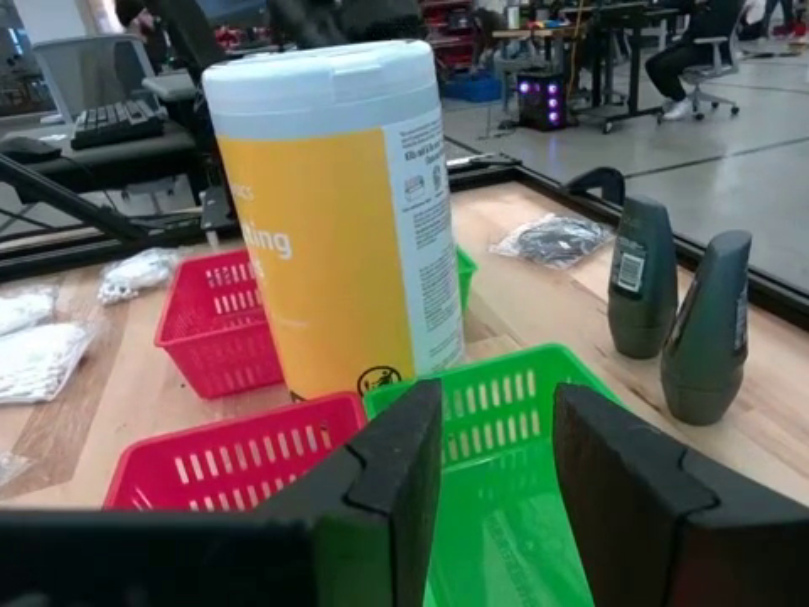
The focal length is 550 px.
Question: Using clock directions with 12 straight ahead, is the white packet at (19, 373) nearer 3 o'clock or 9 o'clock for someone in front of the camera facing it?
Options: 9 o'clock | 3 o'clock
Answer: 3 o'clock

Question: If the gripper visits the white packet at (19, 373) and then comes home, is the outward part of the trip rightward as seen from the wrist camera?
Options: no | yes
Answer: no

